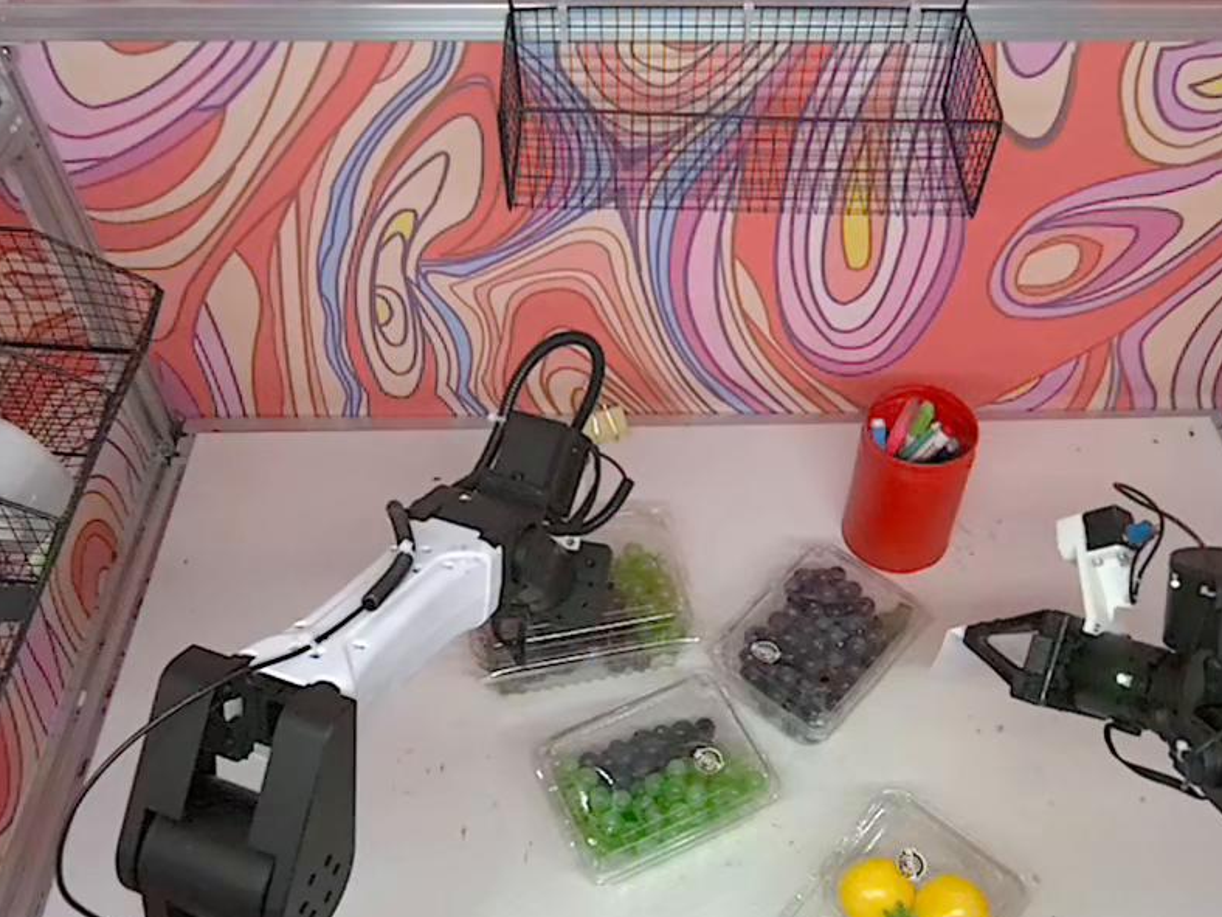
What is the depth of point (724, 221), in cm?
109.0
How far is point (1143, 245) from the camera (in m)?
1.11
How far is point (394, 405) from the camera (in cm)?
124.6
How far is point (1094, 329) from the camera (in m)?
1.18
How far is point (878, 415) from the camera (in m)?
1.05
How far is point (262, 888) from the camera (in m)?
0.51
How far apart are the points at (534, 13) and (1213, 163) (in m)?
0.62
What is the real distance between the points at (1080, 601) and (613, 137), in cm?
57.3
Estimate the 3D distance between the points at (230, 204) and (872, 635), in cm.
71.0
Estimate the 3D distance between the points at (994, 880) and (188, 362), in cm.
93.6
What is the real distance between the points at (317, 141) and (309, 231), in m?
0.10
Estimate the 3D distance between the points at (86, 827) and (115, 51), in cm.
64.5
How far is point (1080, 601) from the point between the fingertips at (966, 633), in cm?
10.4
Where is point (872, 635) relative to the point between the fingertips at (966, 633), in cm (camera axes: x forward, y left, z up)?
12.4, 4.9, -1.3
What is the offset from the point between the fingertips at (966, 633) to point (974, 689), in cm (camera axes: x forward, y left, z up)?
15.5, -4.9, -6.4
